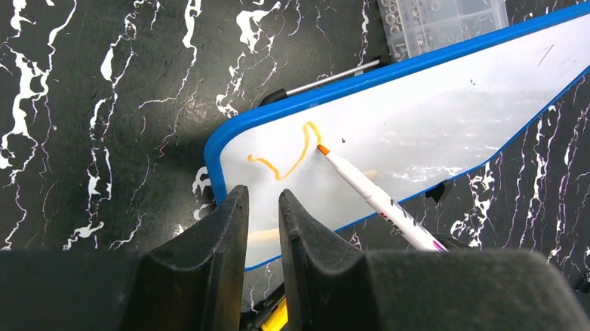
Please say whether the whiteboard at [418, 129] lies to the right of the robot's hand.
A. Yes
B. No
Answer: A
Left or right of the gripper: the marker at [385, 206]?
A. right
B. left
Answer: A
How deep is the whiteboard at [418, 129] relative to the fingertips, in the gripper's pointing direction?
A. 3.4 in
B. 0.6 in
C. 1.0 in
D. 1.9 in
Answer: D
